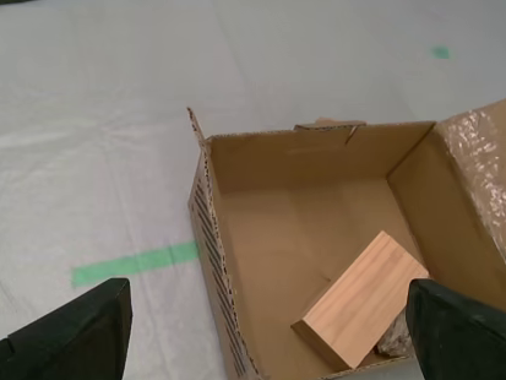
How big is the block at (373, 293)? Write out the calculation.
True size ≈ 12.5 cm
Edge pixels: (318, 352), (409, 255)
Apparent size = √((409 - 318)² + (352 - 255)²) = 133 px
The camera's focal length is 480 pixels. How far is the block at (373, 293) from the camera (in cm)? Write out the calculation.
Distance from the camera = focal length · true size / apparent size = 480 · 12.5 / 133 = 45.1 cm
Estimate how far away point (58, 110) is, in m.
0.508
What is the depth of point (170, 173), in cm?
49.9
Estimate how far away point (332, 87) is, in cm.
59.7
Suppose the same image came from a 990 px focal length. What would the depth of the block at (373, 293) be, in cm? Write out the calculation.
Distance from the camera = focal length · true size / apparent size = 990 · 12.5 / 133 = 93.0 cm
